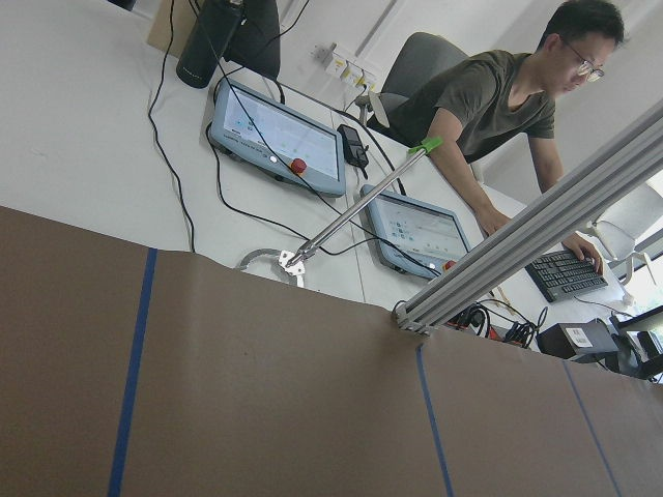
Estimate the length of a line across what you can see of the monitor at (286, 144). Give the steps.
Actual size ≈ 29.4 cm
Endpoints: (215, 109), (344, 173)
Size in the image = √((344 - 215)² + (173 - 109)²) = 144 px
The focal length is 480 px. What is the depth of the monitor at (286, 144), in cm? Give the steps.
Depth = focal length · actual size / size in the image = 480 · 29.4 / 144 = 98.0 cm
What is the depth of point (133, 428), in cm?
44.0
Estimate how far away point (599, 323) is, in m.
1.24
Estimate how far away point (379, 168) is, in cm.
120.7
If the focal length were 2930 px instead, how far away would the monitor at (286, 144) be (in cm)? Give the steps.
Depth = focal length · actual size / size in the image = 2930 · 29.4 / 144 = 598.2 cm
